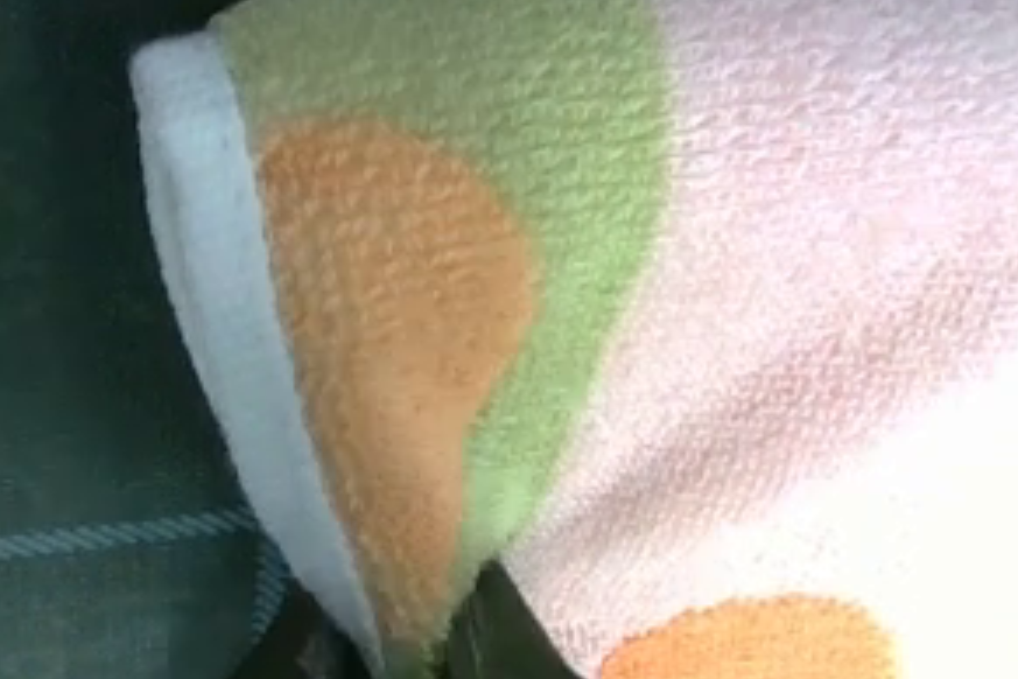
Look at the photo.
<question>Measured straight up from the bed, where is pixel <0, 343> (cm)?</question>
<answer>It's 0.0 centimeters up.</answer>
